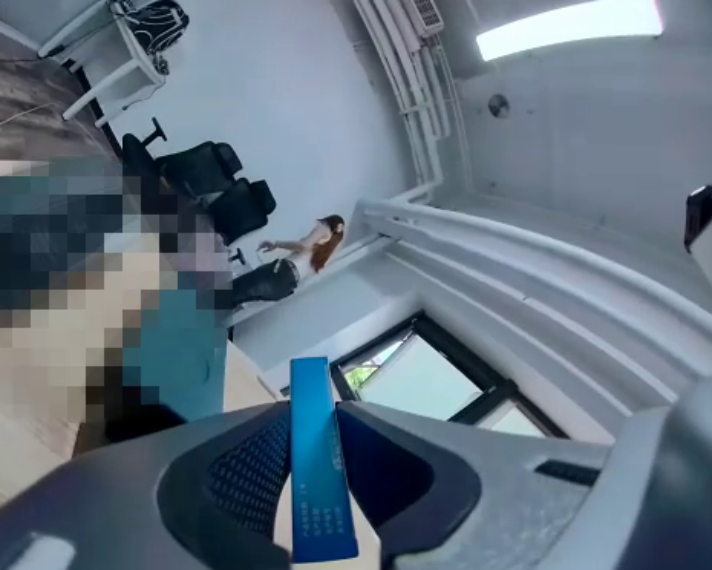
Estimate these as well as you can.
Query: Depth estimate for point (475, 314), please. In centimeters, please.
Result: About 149 cm from the camera.
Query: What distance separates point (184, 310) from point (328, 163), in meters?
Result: I'd say 2.33 m.
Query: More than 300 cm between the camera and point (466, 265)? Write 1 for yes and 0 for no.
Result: 0
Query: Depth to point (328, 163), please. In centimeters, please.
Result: Close to 223 cm.
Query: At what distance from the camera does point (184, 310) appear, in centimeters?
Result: The camera is 29 cm from point (184, 310).
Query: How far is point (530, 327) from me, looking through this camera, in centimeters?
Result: Somewhere near 124 cm.
